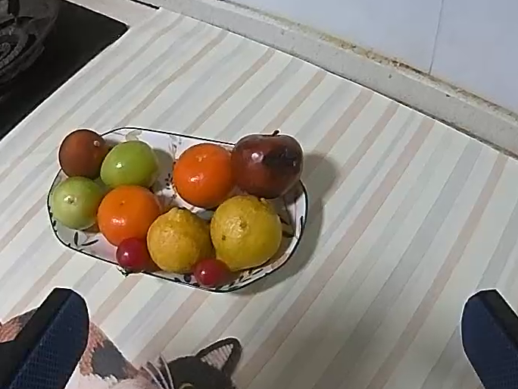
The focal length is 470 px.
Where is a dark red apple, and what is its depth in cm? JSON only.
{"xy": [266, 164], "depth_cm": 40.4}
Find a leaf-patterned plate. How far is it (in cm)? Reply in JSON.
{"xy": [97, 246], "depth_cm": 44.4}
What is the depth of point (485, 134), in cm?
49.0
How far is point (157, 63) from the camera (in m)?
0.625
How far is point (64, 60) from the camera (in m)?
0.652
